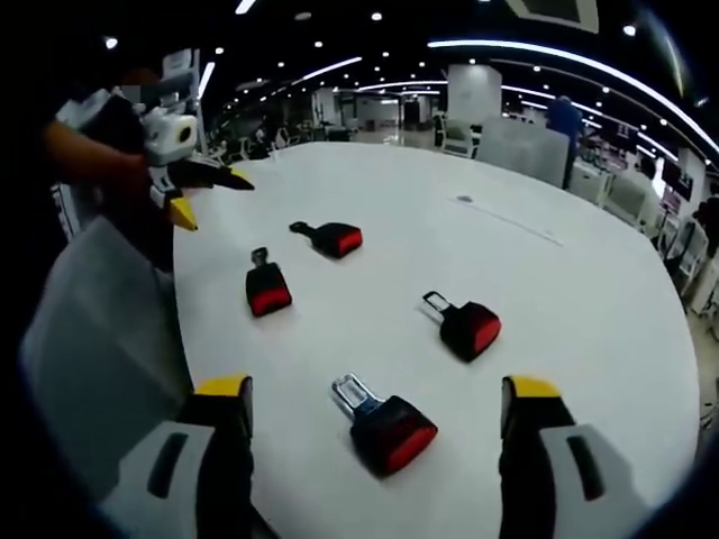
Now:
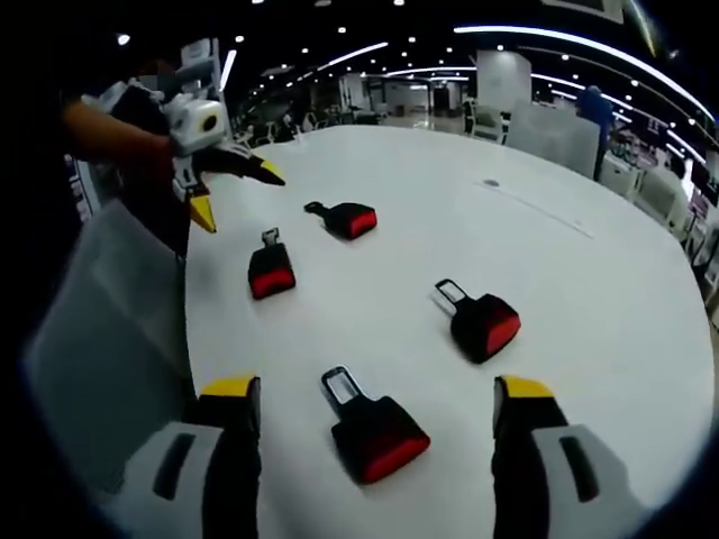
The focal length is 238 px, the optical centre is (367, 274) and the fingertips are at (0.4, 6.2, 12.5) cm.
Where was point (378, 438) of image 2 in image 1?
[393, 432]
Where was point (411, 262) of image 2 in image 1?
[397, 277]
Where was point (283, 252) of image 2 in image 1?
[276, 271]
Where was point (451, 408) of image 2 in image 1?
[448, 402]
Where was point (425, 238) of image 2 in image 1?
[407, 254]
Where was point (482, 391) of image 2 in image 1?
[475, 389]
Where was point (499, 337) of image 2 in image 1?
[484, 338]
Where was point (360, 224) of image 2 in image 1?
[347, 243]
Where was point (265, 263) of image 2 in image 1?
[261, 282]
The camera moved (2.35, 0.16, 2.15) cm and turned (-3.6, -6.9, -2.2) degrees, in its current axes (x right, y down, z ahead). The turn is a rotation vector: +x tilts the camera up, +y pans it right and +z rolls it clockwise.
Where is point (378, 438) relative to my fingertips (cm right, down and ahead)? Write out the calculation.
In image 1: (393, 432)
Lens distortion: too large to triangulate
Estimated depth ≈ 11.3 cm
Right of the camera ≈ 0.6 cm
Down from the camera ≈ 9.4 cm
Offset = (right, down, depth) - fingertips = (0.6, 9.4, 11.3) - (0.4, 6.2, 12.5) = (0.2, 3.2, -1.2) cm
Between the fingers? no
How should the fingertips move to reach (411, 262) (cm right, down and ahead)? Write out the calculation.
In image 1: (397, 277)
Lens distortion: small
Without the rotation = (397, 277) rotated by (3.6, 6.9, 2.2) degrees = (427, 264)
Disparity in x = 427 - 411 = 16 px
Pixels from centre = 427 - 367 = 60 px
Depth = (focal length * move right - pixels from centre * move ahead) / disparity = (238 * 2.35 - 60 * 2.15) / 16 = (559.3 - 129) / 16 = 430.3 / 16 = 26.9 cm
Right of the camera ≈ 5.1 cm
Down from the camera ≈ -1.5 cm
Offset = (right, down, depth) - fingertips = (5.1, -1.5, 26.9) - (0.4, 6.2, 12.5) = (4.7, -7.7, 14.4) cm
Between the fingers? no
